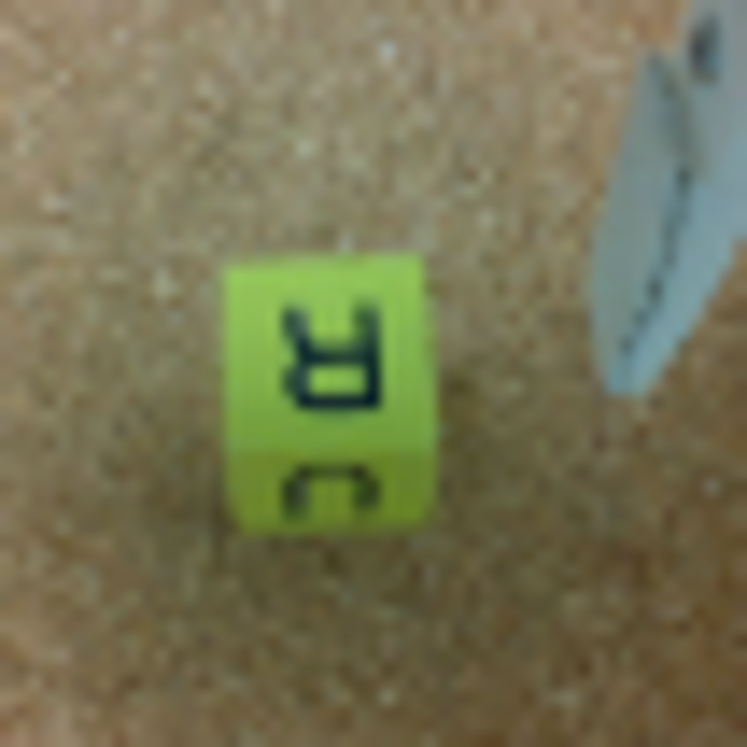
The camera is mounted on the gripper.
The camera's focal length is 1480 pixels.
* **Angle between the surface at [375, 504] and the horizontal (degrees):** 81°
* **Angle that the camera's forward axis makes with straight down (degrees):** 27°
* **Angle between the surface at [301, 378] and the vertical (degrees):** 72°
